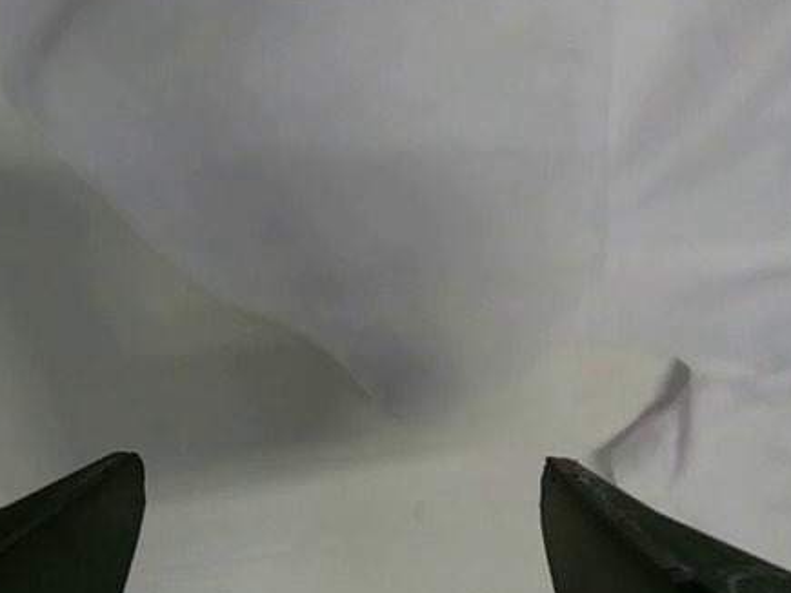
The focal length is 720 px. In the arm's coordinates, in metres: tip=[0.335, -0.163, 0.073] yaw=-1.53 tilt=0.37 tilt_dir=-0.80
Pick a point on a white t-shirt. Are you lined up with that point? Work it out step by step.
White t-shirt: pixel (397, 186)
Going straight down, the gripper lands at: (286, 328)
Offset right in the picture ≈ 0.031 m
Offset up in the picture ≈ 0.038 m
Picture right, in the arm's axes = (cos(yaw), sin(yaw)) = (cos(-1.53), sin(-1.53)) = (0.041, -0.999)
Picture up, in the arm's axes = (-sin(yaw), cos(yaw)) = (0.999, 0.041)
Move = offset right × picture right + offset up × picture up = 0.031 × (0.041, -0.999) + 0.038 × (0.999, 0.041) = (0.039, -0.029) m
New position = tip + move = (0.335, -0.163) + (0.039, -0.029) = (0.374, -0.192) m
Distance to move = √(0.039² + (-0.029)²) = 0.049 m
Lined up (within 0.02 m)? 0.049 ≥ 0.02, so no
